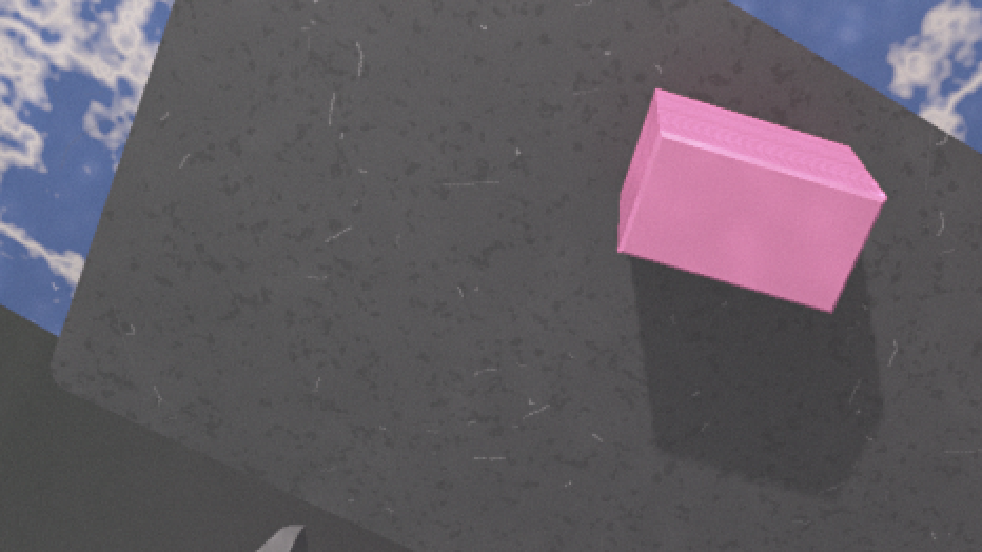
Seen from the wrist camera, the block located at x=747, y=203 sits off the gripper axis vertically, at 0.005m up.
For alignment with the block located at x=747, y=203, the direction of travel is right.
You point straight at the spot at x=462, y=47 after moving 0.049m left and 0.035m up.
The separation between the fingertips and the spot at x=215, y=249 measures 0.215m.
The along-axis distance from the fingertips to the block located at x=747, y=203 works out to 0.116m.
